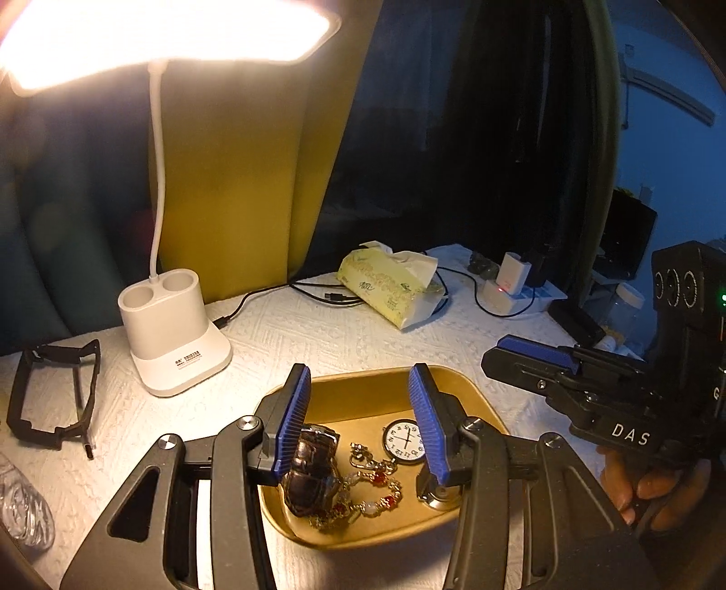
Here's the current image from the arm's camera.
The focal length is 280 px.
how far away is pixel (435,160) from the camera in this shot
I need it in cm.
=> 54.2 centimeters
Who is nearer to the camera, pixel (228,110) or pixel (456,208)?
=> Pixel (228,110)
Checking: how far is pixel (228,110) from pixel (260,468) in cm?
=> 28.4 centimeters
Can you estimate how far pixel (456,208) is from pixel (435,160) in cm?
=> 15.7 centimeters
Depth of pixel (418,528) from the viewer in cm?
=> 10.3 centimeters
